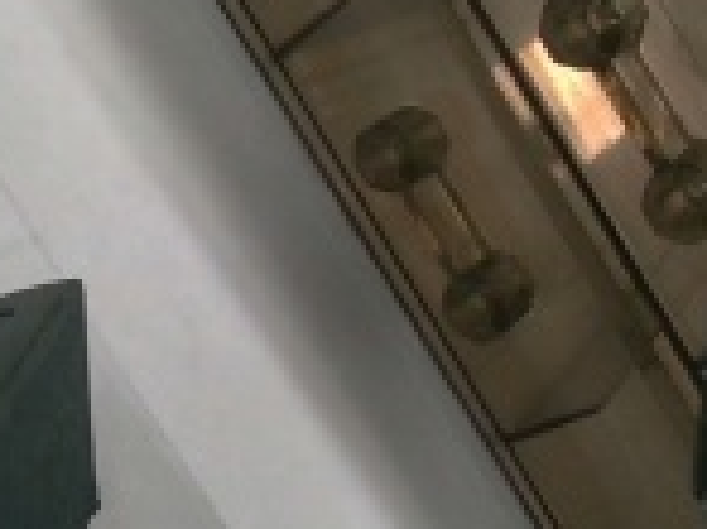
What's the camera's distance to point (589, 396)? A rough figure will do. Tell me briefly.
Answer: Point (589, 396) has a depth from the camera of 16 centimeters.
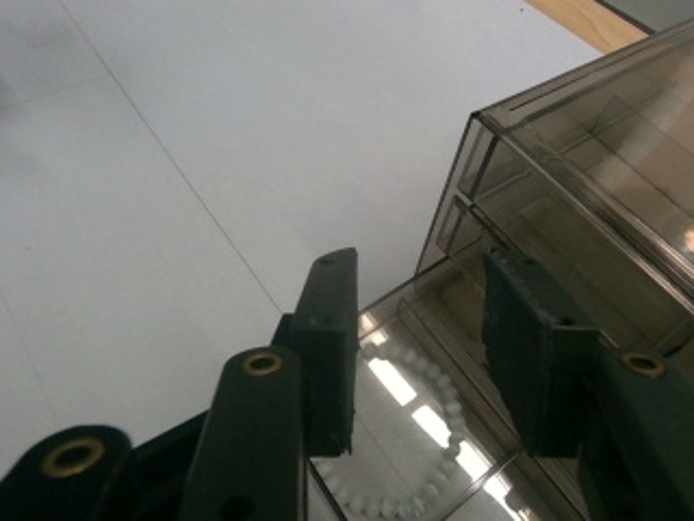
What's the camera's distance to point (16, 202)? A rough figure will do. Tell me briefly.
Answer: Point (16, 202) has a depth from the camera of 24 centimeters.
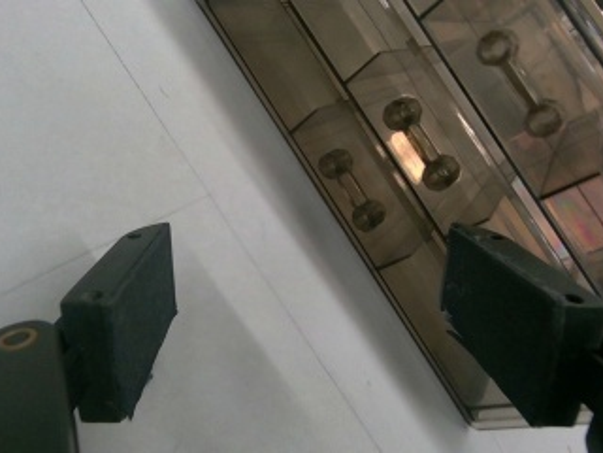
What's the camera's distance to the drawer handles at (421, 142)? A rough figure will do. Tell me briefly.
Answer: The drawer handles at (421, 142) has a depth from the camera of 15 centimeters.
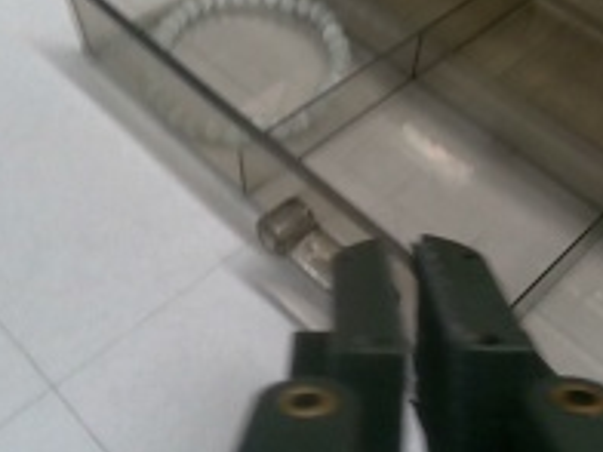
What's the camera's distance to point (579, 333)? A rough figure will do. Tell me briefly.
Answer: Point (579, 333) has a depth from the camera of 15 centimeters.
